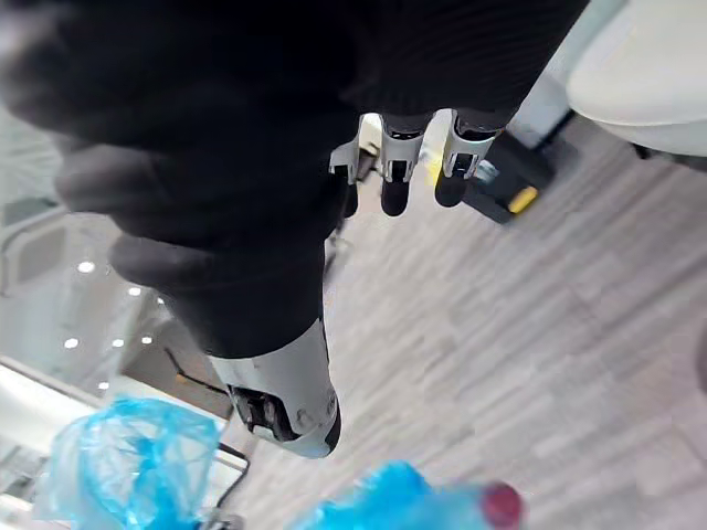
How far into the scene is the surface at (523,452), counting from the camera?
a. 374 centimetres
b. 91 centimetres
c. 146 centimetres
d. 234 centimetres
b
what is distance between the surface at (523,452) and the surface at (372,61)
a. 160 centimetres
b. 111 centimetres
b
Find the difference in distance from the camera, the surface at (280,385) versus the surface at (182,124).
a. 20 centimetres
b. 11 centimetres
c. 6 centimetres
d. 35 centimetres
b
